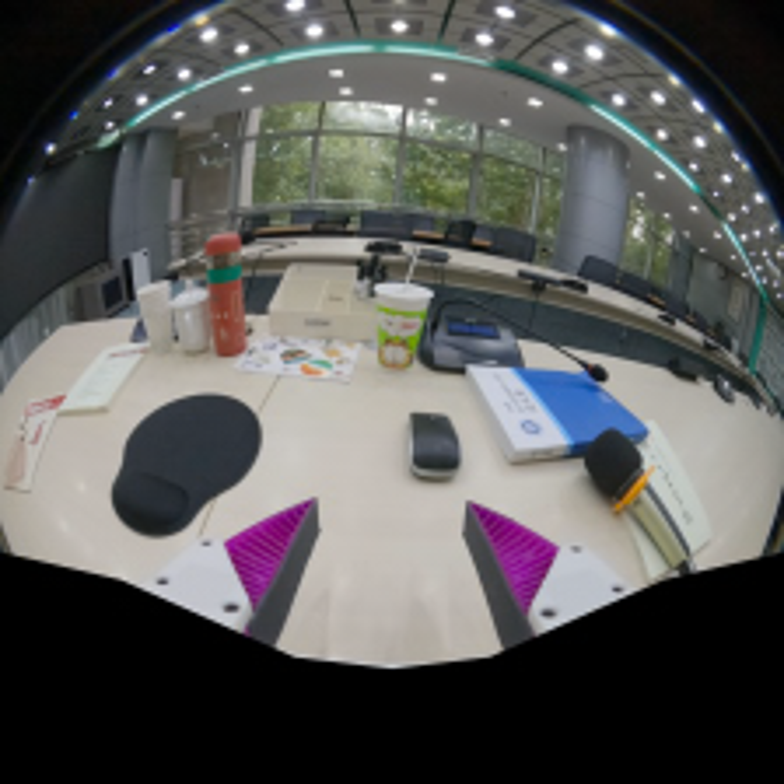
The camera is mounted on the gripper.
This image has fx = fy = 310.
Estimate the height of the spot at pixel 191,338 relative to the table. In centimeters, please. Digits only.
3.9
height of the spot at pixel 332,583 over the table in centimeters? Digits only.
0.0
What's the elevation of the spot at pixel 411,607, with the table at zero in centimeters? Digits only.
0.0
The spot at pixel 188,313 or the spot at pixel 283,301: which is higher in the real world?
spot at pixel 188,313
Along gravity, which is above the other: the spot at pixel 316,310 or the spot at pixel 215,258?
spot at pixel 215,258
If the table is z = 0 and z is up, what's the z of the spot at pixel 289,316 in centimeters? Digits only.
4.4
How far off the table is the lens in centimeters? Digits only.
25.8
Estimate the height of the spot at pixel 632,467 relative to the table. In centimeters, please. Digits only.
6.5
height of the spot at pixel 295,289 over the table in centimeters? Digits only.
8.0
